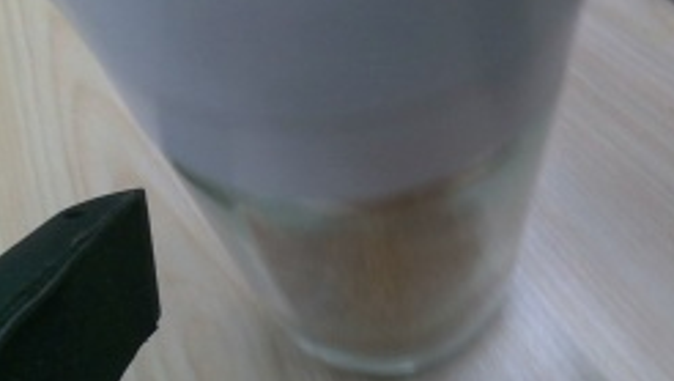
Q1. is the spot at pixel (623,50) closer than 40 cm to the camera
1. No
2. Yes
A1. 2

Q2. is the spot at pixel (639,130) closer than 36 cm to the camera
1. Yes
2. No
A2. 1

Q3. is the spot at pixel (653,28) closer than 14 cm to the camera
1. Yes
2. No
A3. 2

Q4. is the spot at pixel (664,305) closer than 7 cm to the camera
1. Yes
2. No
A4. 2

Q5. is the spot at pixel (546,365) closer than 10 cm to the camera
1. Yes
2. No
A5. 2

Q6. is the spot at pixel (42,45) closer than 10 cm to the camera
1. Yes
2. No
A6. 2

